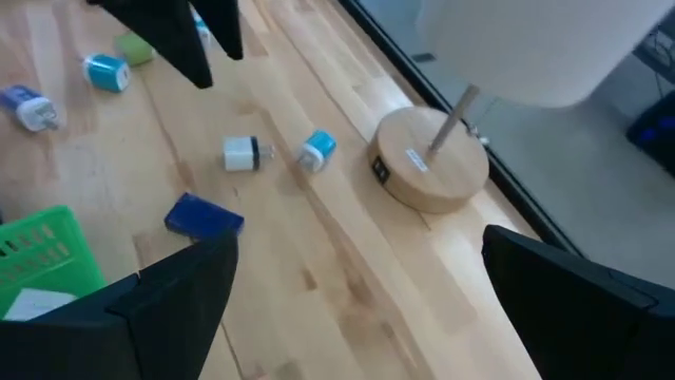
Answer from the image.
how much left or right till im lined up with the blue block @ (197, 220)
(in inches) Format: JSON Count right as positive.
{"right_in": -5.3}
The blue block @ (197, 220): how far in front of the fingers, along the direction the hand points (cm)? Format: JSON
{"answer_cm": 18.0}
